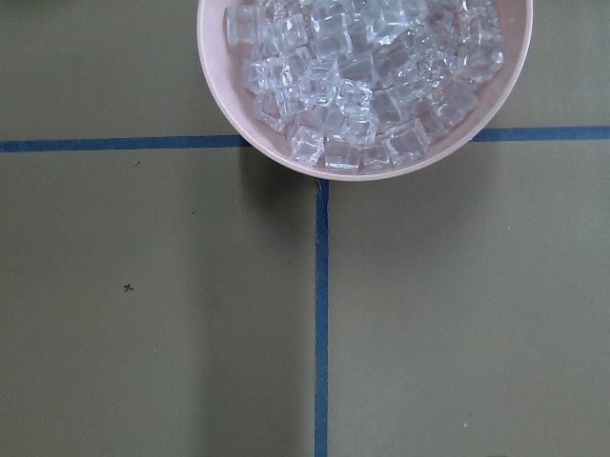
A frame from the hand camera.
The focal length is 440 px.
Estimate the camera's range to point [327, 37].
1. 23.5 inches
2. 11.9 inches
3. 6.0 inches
2
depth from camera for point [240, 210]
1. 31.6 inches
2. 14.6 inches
2
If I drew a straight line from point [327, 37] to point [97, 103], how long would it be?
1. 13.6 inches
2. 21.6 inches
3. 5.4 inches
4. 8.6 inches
4
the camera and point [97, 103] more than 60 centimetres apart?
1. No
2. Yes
1
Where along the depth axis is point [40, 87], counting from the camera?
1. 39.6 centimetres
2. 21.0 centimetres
1
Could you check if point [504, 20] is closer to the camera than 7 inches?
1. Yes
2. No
2
